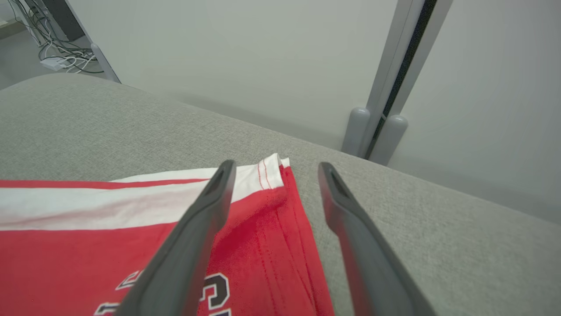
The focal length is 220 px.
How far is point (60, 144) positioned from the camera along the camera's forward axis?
23.3 centimetres

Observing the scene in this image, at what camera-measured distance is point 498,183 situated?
394 mm

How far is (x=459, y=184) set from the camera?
43.3cm

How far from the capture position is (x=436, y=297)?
13.3 cm

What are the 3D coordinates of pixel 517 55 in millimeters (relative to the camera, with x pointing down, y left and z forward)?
(-126, -303, 258)

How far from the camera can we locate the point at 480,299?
0.130 meters

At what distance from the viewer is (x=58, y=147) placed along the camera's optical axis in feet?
0.752

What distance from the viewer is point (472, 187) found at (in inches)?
16.73

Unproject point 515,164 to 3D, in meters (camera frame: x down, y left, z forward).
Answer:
(0.017, -0.408, 0.356)

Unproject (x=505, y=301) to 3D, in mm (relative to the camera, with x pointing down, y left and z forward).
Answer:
(96, -147, 130)

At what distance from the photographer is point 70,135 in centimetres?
24.1

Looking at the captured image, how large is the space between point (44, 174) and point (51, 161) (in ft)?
0.059

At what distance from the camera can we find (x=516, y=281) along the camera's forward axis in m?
0.137
